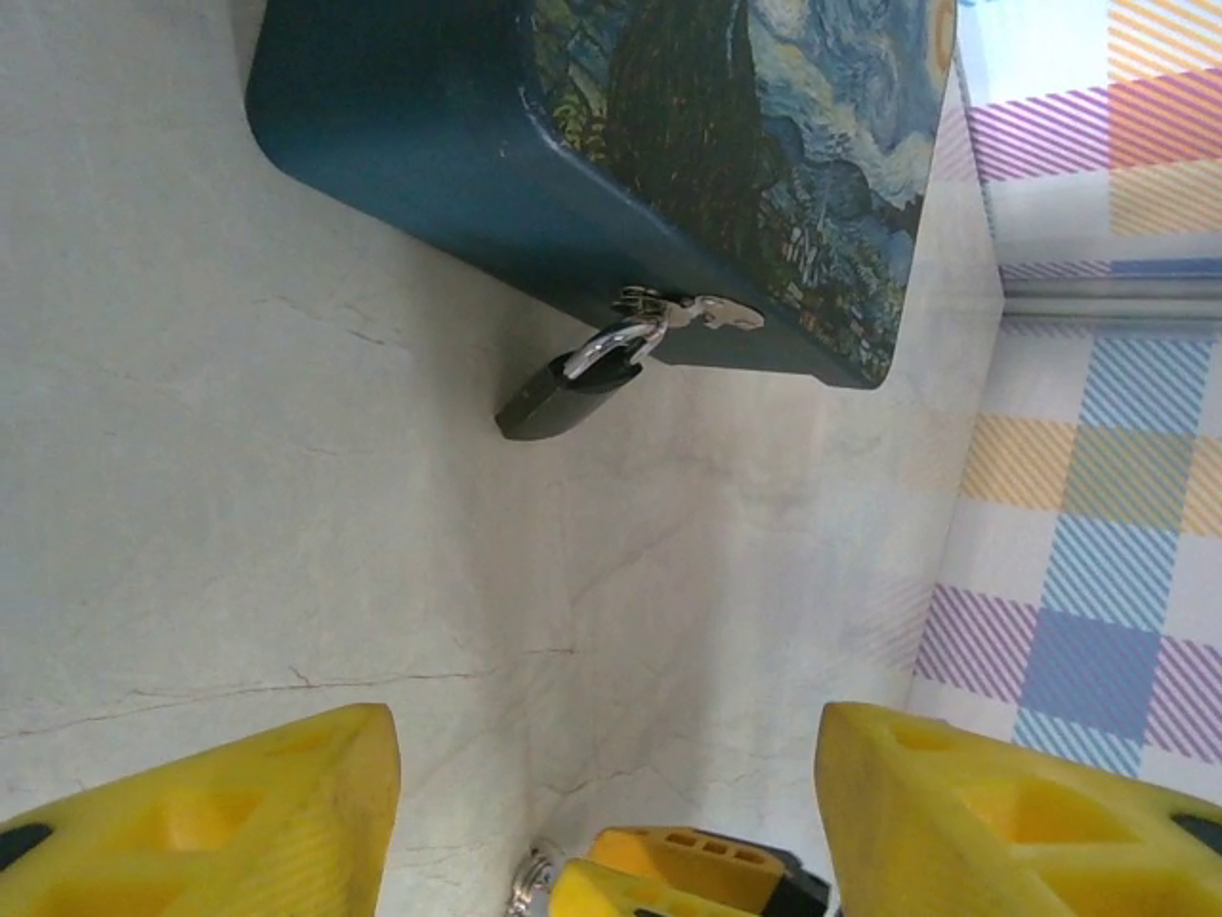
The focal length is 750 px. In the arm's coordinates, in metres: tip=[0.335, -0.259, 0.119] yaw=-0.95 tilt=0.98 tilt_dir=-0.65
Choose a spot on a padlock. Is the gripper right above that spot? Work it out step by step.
Padlock: at (579, 381)
Spot straight below the gripper: (203, 584)
Gap right in the picture: about 0.082 m
Gap up in the picture: about 0.035 m
Picture right, in the arm's axes = (cos(yaw), sin(yaw)) = (cos(-0.95), sin(-0.95)) = (0.582, -0.813)
Picture up, in the arm's axes = (-sin(yaw), cos(yaw)) = (0.813, 0.582)
Move = gap right * picture right + gap up * picture up = 0.082 * (0.582, -0.813) + 0.035 * (0.813, 0.582) = (0.076, -0.046) m
New position = tip + move = (0.335, -0.259) + (0.076, -0.046) = (0.411, -0.305) m
Distance to move = sqrt(0.076^2 + (-0.046)^2) = 0.089 m
Lined up (within 0.02 m)? 0.089 >= 0.02, so no
